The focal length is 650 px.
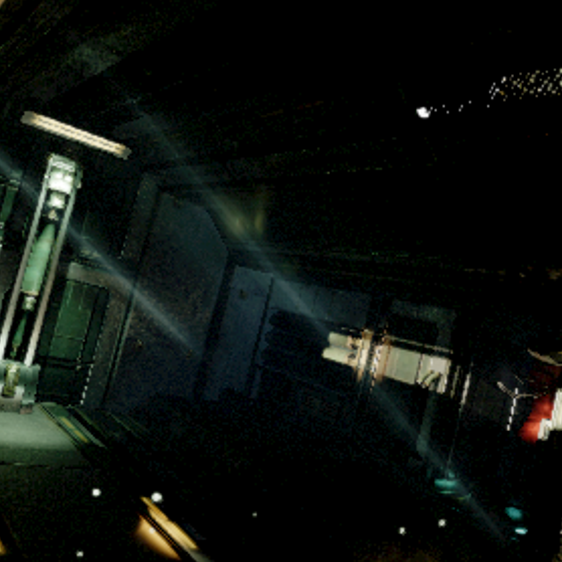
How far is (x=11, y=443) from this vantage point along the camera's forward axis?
8652 millimetres

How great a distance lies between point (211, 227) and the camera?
41.5 ft

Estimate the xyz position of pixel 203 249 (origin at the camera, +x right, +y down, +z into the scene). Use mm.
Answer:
(-1424, -580, 12610)

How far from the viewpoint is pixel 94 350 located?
11750mm

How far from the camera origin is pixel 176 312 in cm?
1244

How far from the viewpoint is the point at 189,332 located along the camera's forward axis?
1260 cm

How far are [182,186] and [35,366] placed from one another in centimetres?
371

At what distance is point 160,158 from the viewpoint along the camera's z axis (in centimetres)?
1118

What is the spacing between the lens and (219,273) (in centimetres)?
1283

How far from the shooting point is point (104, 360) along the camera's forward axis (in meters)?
11.8

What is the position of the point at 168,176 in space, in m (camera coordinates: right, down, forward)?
(-1.84, -1.75, 11.27)

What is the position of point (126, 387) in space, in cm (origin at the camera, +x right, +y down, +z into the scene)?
(-273, 194, 1207)

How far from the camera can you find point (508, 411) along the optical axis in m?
9.62
